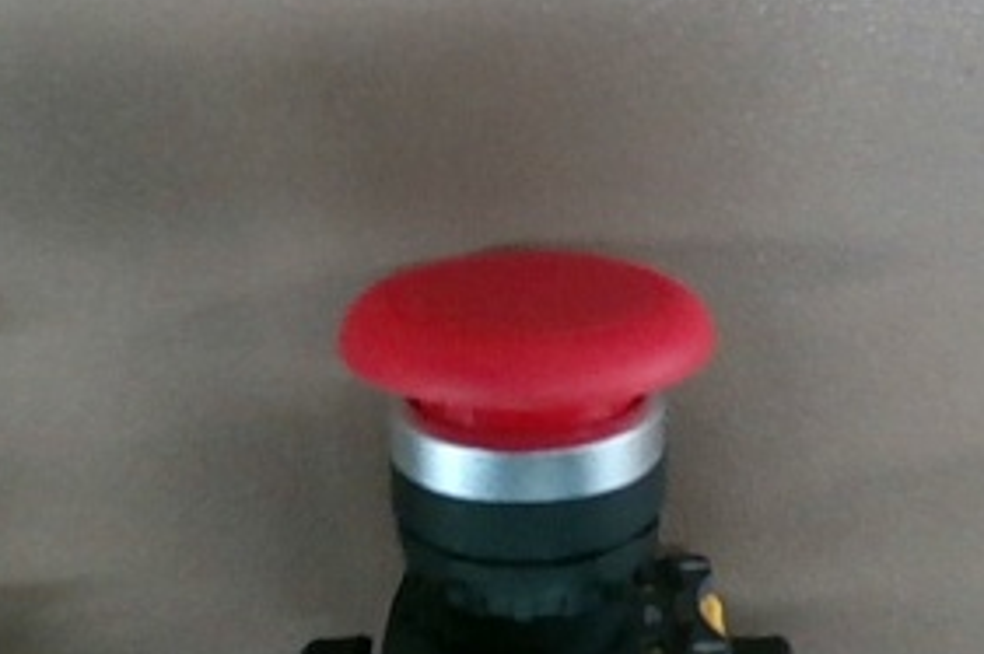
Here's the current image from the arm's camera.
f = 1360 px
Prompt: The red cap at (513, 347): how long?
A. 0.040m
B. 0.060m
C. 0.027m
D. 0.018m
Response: A. 0.040m

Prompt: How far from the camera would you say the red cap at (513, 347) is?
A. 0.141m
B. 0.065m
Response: A. 0.141m

